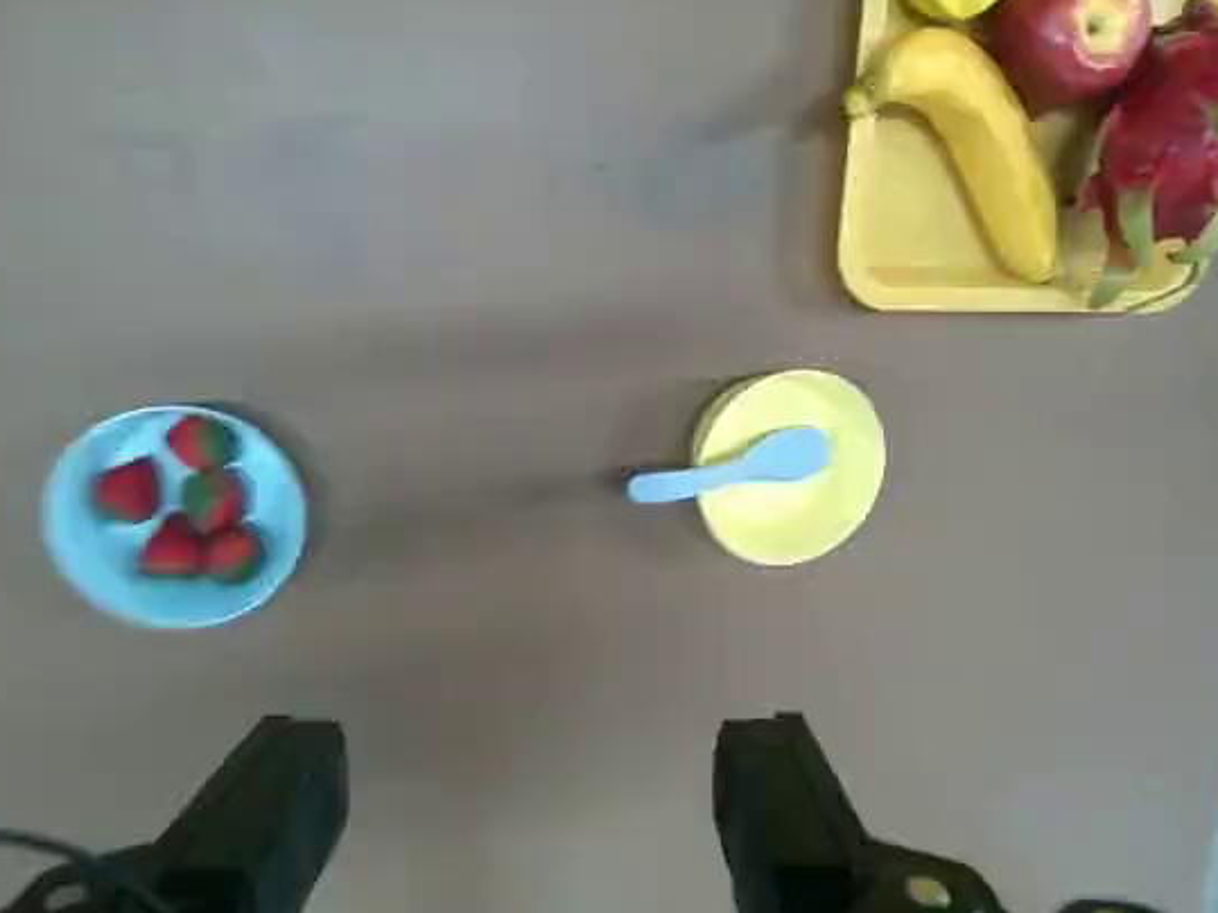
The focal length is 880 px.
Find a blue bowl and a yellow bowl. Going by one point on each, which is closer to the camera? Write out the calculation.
Blue bowl: at (96, 550), depth ≈ 45.0 cm
Yellow bowl: at (778, 525), depth ≈ 54.7 cm
Comparison: 45.0 < 54.7
Answer: blue bowl
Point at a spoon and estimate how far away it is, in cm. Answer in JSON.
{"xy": [789, 453], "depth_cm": 54.0}
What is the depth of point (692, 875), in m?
0.637
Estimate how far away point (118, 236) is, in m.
0.442
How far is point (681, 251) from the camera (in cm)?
51.2
